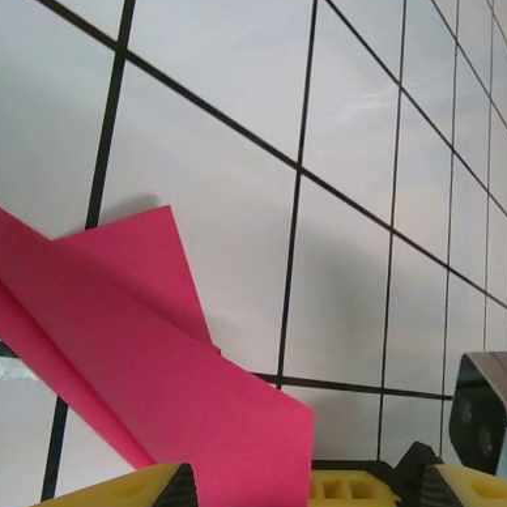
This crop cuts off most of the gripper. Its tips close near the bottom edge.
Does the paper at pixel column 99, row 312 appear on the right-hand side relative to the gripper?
No
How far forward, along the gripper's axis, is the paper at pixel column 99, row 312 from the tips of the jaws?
Approximately 6.3 cm
